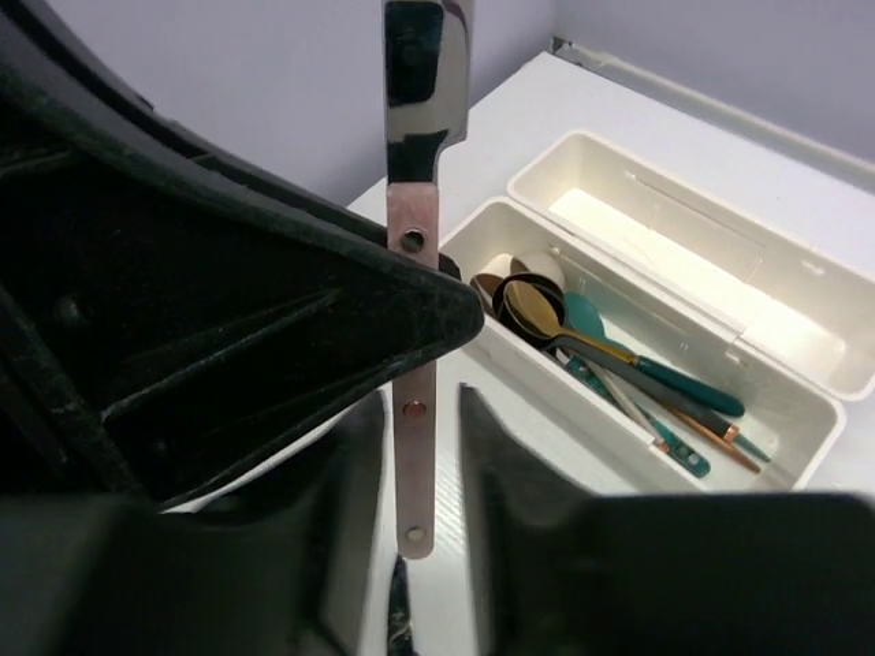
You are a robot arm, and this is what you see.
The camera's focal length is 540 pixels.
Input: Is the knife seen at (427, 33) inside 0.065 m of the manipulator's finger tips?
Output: No.
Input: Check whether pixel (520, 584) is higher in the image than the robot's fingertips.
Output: No.
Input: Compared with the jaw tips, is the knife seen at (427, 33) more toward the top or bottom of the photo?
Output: Top.
